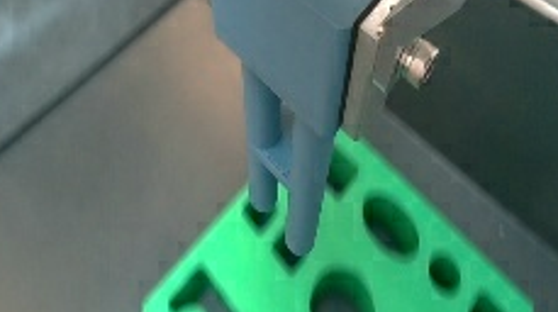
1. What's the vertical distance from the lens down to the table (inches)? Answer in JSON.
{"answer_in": 14.8}
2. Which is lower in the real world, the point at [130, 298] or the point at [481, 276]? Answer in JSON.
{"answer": "point at [130, 298]"}
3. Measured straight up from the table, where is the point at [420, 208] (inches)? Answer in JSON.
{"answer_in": 1.9}
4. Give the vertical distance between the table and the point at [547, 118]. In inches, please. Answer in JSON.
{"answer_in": 3.9}
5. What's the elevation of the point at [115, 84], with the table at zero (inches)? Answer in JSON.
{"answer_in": 0.0}
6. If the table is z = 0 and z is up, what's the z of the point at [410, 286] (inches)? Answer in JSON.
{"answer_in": 2.0}
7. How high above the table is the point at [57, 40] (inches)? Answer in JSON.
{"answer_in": 1.4}
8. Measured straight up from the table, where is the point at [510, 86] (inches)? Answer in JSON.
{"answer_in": 4.1}
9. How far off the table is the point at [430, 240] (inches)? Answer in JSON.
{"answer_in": 2.0}
